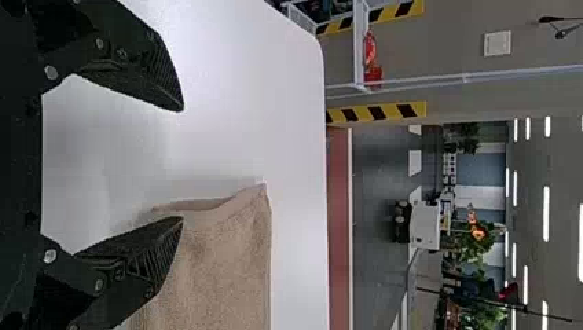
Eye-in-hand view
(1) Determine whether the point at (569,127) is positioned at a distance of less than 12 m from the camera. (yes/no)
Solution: yes
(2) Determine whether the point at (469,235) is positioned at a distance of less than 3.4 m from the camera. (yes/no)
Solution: no
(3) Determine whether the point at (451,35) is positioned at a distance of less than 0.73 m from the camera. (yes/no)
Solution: no
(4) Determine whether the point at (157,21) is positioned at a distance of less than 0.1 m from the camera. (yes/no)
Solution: no
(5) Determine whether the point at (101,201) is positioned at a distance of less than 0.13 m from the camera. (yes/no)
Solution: no
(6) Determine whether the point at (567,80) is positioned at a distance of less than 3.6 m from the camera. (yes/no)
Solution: yes
